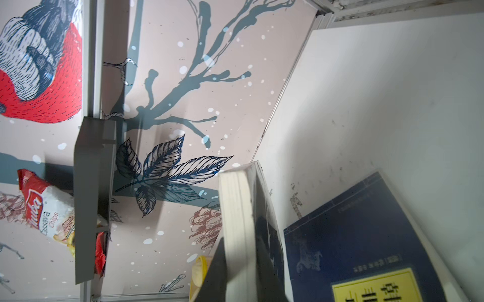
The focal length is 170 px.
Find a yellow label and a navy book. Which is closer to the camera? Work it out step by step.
Yellow label: at (392, 286), depth: about 14.8 cm
Navy book: at (358, 258), depth: about 18.3 cm
Depths: 14.8 < 18.3
Closer to the camera: yellow label
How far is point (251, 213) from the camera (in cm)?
7.4
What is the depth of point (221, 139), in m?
0.523
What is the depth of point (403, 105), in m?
0.190
